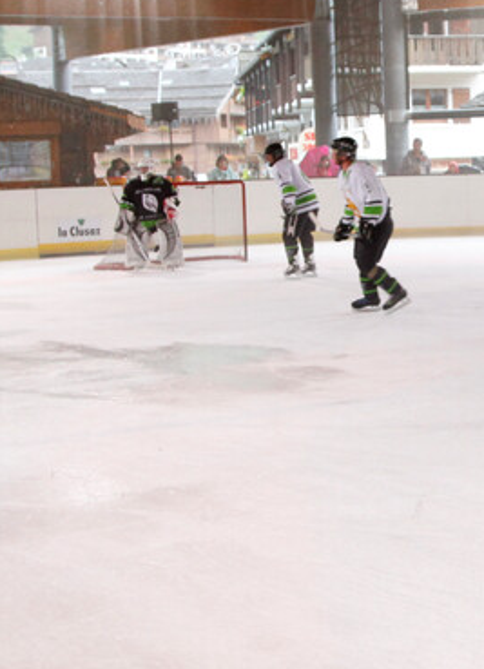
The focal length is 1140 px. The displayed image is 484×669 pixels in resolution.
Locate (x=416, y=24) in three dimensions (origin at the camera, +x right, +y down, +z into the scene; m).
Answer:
(2.24, -3.99, 14.55)

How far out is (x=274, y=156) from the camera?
30.1ft

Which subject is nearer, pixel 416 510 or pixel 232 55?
pixel 416 510

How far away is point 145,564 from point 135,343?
12.1 ft

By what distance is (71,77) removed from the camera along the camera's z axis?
1348 cm

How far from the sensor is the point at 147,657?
206cm

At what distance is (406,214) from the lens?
14.8 m

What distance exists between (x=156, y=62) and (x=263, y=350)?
8.72 meters

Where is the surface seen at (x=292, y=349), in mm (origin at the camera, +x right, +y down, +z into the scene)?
(260, 73, 5895)

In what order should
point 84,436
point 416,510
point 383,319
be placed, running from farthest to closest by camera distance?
point 383,319 > point 84,436 > point 416,510

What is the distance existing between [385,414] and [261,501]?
1.21 metres

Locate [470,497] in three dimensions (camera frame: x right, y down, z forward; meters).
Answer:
(0.60, 0.43, 3.07)

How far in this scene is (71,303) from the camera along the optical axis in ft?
27.4

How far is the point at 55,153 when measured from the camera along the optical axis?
13.5 metres

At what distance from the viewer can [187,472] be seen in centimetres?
342

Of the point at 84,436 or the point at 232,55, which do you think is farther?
the point at 232,55

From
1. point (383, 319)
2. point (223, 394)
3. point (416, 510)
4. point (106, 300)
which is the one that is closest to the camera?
point (416, 510)

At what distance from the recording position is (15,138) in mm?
13308

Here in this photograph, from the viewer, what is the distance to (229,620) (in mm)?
2232

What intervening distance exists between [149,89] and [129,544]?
11573 millimetres

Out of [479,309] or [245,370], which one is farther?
[479,309]

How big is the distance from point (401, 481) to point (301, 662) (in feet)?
4.19

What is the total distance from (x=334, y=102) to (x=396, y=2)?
1.57 metres
